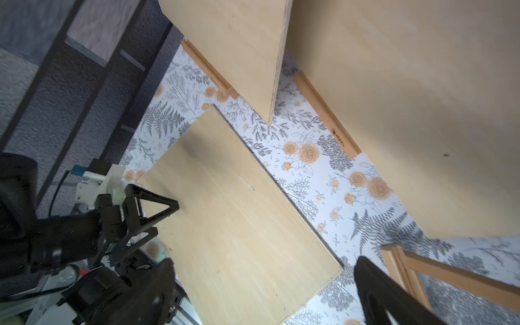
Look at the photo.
Operator: I'm the arm. In my wrist camera, how far is the easel at <422, 270> above or below where I'm pointing (cm)? Roughly is fine.
Robot: Down: 16 centimetres
Operator: sideways move needed to align with the flat board at <239, 225> (cm)? Roughly is fine.
Robot: Left: 5 centimetres
Operator: left/right distance from the fingertips to the easel at <422, 270>
Give it in cm. Roughly is fine.
Robot: Right: 23 centimetres
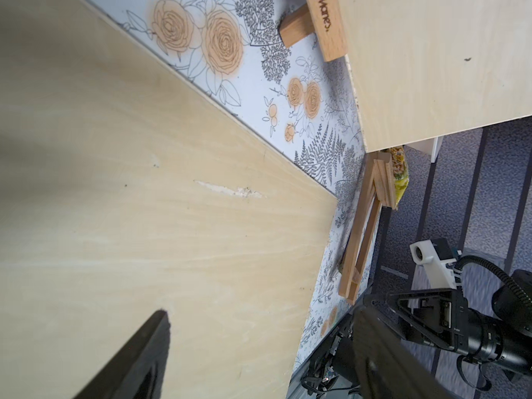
Operator: I'm the arm. In my wrist camera, how far is the board at <85, 204> above or below where I'm pointing (cm)? Roughly is fine.
Robot: Up: 2 centimetres
Operator: sideways move needed to align with the board at <85, 204> (cm)? Roughly is fine.
Robot: Left: 8 centimetres
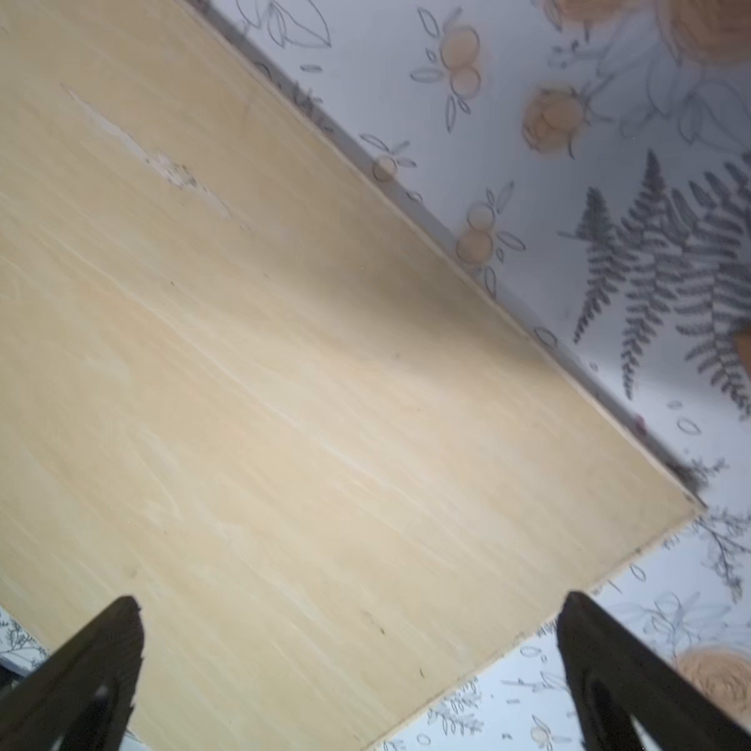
Operator: sideways move needed to align with the board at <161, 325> (cm)? Roughly is fine.
Robot: Left: 8 centimetres
